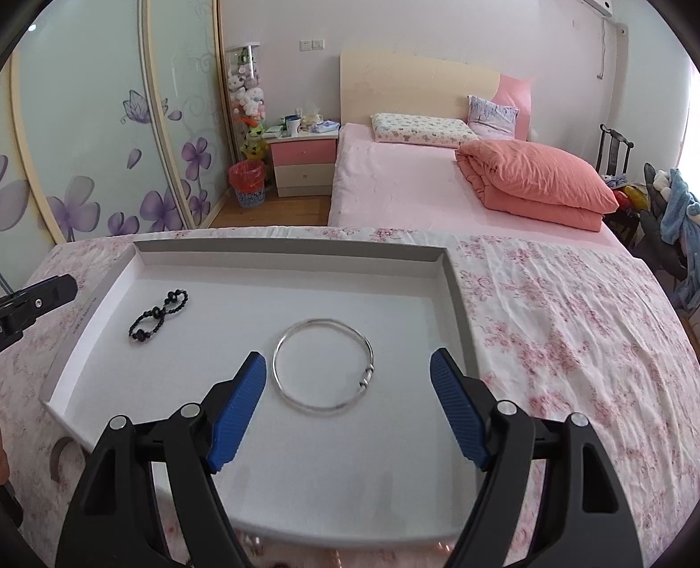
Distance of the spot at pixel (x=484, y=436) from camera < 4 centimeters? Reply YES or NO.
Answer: NO.
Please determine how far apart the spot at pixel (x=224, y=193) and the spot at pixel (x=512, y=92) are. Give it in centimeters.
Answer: 238.0 centimeters.
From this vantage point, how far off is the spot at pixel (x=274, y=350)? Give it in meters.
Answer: 0.185 meters.
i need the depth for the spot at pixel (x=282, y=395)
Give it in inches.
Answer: 6.5 inches.
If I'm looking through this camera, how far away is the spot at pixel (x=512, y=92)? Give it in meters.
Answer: 1.439 meters.
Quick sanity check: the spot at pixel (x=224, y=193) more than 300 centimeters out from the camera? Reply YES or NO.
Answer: NO.
